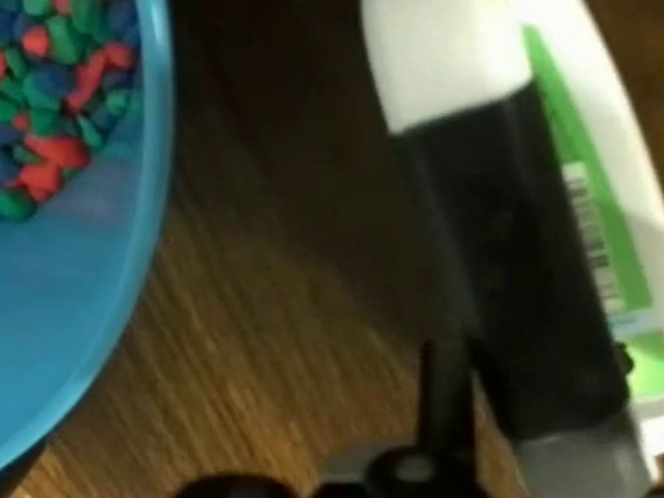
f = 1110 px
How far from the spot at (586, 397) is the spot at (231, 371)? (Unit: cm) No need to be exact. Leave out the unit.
12
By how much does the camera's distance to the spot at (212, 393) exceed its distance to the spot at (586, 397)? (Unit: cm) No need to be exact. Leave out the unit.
11
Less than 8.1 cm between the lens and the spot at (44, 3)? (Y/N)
N
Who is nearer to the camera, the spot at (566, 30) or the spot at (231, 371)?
spot at (566, 30)
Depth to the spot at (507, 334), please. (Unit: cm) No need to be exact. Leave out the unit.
14
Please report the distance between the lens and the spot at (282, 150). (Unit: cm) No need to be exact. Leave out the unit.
22
